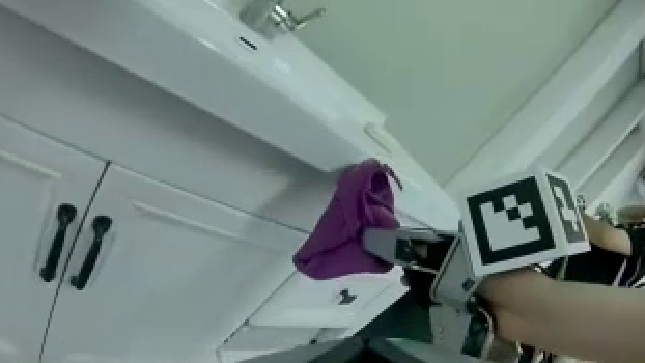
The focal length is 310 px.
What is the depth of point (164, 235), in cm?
31.4
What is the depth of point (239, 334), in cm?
57.4
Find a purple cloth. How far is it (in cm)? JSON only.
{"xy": [363, 198], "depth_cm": 31.1}
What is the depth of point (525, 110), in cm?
154.7
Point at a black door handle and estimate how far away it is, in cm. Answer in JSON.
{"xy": [100, 222], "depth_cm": 25.9}
